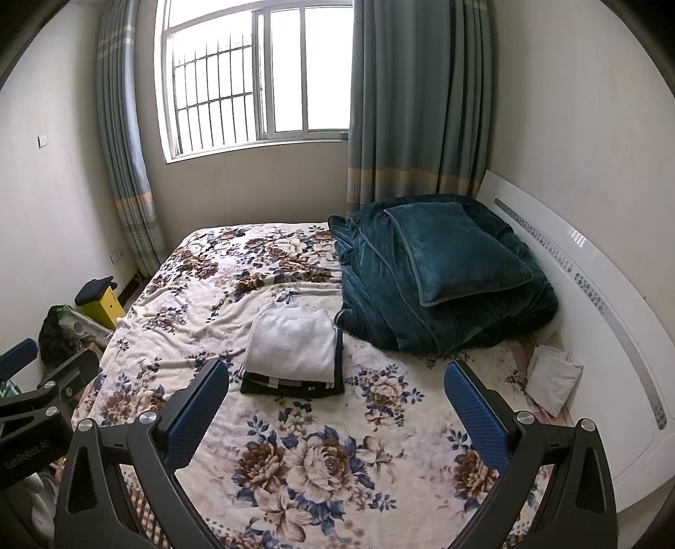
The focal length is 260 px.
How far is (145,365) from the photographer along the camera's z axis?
616 mm

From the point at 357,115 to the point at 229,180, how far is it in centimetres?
81.2

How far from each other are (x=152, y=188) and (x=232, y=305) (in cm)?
124.5

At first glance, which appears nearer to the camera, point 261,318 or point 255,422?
point 255,422

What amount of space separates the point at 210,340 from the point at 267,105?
130.1 cm

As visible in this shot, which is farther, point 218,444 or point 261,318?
point 261,318

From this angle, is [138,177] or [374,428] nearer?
[374,428]

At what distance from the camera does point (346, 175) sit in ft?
4.448

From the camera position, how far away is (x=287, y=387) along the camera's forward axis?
586 millimetres

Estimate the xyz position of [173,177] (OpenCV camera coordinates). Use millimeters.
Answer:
(-1025, -676, 1324)

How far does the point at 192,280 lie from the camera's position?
0.963 m

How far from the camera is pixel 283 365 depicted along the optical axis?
0.606 m

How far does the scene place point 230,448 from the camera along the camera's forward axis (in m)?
0.460

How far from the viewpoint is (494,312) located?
0.625m

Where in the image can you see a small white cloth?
[553,375]

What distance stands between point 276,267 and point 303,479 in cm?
76.7

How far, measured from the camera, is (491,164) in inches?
41.80

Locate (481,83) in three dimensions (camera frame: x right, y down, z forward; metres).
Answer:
(0.710, -0.976, 0.833)

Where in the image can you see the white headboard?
(591, 287)
